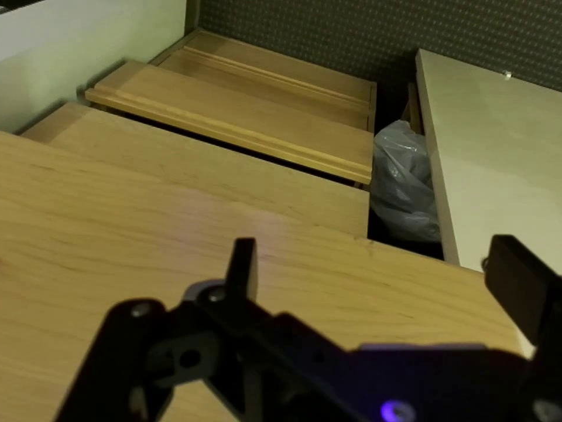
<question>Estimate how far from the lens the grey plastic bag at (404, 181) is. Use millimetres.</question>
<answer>The depth is 1022 mm.</answer>
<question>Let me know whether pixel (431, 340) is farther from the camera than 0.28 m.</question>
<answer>No.</answer>
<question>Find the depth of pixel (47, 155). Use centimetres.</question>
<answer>Somewhere near 26.2 cm.</answer>
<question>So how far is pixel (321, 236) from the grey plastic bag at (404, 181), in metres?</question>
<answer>Roughly 0.819 m.</answer>
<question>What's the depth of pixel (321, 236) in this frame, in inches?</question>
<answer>I'd say 10.1 in.</answer>
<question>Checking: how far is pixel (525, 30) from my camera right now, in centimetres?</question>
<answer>The camera is 128.1 cm from pixel (525, 30).</answer>
